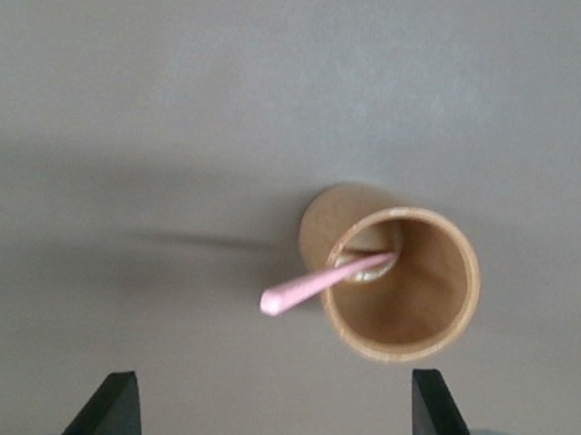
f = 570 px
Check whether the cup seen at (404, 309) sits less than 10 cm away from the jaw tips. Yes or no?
no

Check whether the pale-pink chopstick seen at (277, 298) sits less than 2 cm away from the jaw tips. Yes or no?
no

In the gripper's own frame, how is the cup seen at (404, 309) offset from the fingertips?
right by 6.8 cm / down by 3.6 cm / forward by 17.2 cm

